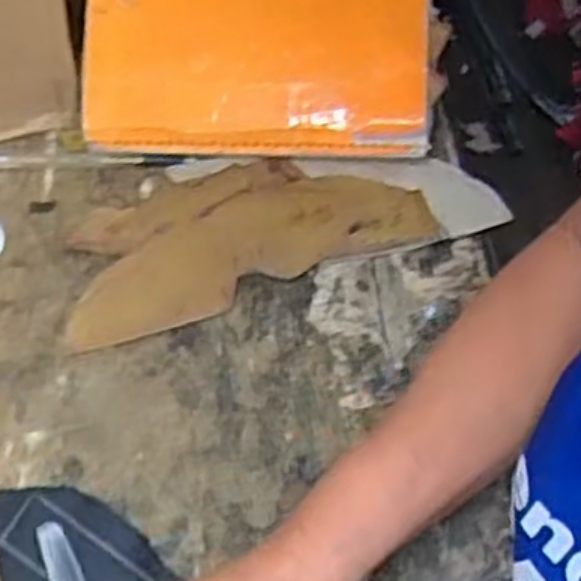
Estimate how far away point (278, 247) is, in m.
0.534
